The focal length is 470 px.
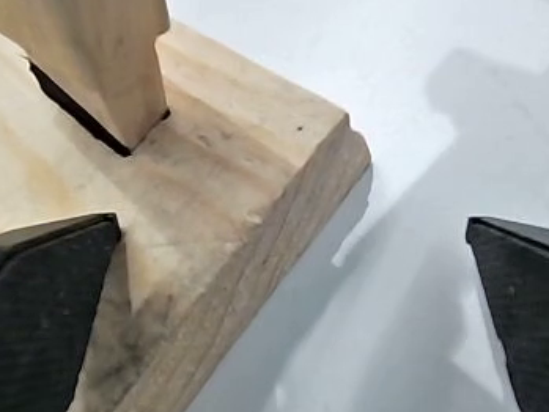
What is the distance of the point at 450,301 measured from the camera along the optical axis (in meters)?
0.106

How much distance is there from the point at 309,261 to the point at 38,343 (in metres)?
0.063

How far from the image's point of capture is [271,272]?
0.364 ft

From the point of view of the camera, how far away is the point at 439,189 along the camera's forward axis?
0.387ft

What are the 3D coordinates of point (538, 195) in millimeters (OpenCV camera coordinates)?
(63, -2, 112)

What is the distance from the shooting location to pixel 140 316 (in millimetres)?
94

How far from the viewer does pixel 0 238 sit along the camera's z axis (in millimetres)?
74

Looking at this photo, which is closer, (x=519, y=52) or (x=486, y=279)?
(x=486, y=279)

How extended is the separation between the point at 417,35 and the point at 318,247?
7.0cm

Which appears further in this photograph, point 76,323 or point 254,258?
point 254,258

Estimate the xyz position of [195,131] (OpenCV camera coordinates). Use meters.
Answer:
(-0.018, -0.017, 0.109)

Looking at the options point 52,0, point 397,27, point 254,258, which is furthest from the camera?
point 397,27

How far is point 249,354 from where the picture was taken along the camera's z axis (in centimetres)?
11.3

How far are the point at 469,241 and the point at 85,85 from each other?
7.8cm

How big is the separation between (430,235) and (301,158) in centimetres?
3.9

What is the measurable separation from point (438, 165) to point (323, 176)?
3.5cm

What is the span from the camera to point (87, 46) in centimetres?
8.0

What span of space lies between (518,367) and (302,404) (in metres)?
0.046

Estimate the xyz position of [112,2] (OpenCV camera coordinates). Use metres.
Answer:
(-0.025, -0.032, 0.075)

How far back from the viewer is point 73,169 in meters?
0.114

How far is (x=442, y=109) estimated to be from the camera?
0.414 ft

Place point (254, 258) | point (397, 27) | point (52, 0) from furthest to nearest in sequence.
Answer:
point (397, 27) > point (254, 258) > point (52, 0)
